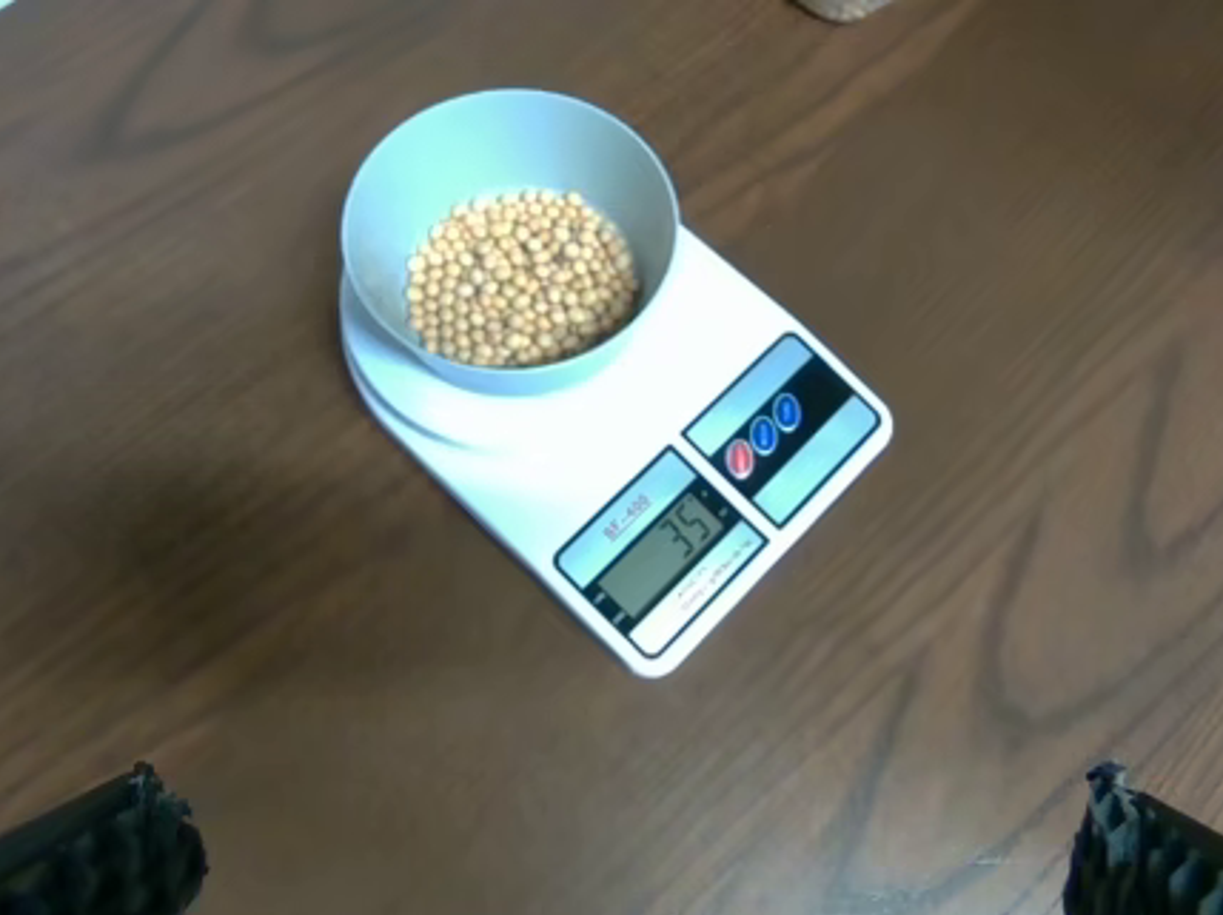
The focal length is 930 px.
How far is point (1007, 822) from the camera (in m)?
0.350
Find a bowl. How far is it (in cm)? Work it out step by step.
Position in the image: (503, 141)
Edges: (362, 163), (647, 306)
Size in the image = sqrt((647 - 362)^2 + (306 - 163)^2) = 319 px
Physical size: about 11.7 cm
Distance from the camera = focal length * physical size / size in the image = 930 * 11.7 / 319 = 34.1 cm
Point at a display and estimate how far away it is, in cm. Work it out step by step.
Position in the image: (685, 528)
Edges: (617, 601), (709, 508)
Size in the image = sqrt((709 - 617)^2 + (601 - 508)^2) = 131 px
Physical size: about 5.2 cm
Distance from the camera = focal length * physical size / size in the image = 930 * 5.2 / 131 = 36.9 cm
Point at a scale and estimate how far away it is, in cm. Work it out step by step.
Position in the image: (648, 480)
Edges: (471, 515), (720, 259)
Size in the image = sqrt((720 - 471)^2 + (515 - 259)^2) = 357 px
Physical size: about 15.2 cm
Distance from the camera = focal length * physical size / size in the image = 930 * 15.2 / 357 = 39.6 cm
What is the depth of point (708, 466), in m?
0.372
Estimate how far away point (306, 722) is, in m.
0.351
